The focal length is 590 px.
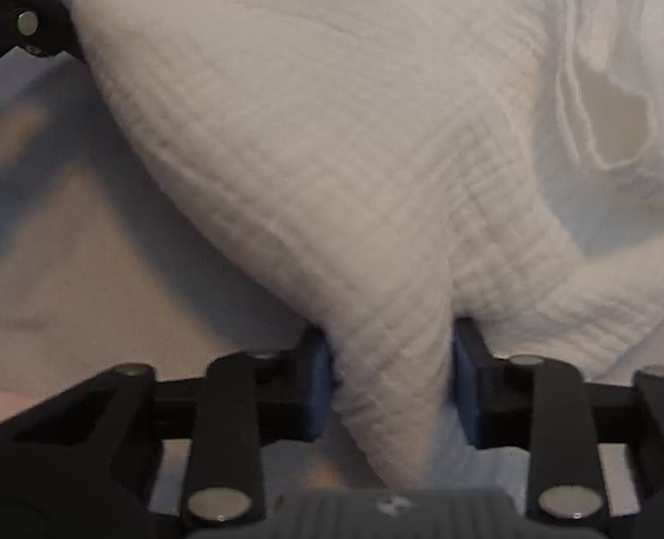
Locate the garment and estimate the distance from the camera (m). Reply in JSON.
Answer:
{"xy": [367, 97], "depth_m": 0.129}

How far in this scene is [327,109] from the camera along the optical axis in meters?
0.125

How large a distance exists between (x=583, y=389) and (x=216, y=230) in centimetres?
7.8

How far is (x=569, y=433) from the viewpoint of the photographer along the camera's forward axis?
0.071 m

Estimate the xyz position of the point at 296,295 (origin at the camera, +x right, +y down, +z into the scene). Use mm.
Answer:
(-7, 5, 118)

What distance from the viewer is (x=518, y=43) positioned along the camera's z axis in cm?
18.6

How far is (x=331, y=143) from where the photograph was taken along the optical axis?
4.74 inches

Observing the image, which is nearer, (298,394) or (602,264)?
(298,394)

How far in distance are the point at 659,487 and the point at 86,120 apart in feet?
0.691

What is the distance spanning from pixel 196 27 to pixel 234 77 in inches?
0.92

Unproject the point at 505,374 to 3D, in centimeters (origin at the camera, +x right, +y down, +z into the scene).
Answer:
(2.8, 1.7, 9.3)

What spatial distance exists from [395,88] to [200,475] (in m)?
0.097

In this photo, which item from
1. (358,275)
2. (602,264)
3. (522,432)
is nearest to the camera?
(522,432)

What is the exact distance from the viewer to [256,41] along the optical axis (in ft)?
0.440

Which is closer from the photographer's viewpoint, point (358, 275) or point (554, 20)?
point (358, 275)

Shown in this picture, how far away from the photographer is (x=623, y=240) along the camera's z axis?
0.524 feet

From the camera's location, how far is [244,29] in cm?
13.7

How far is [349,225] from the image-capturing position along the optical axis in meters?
0.113
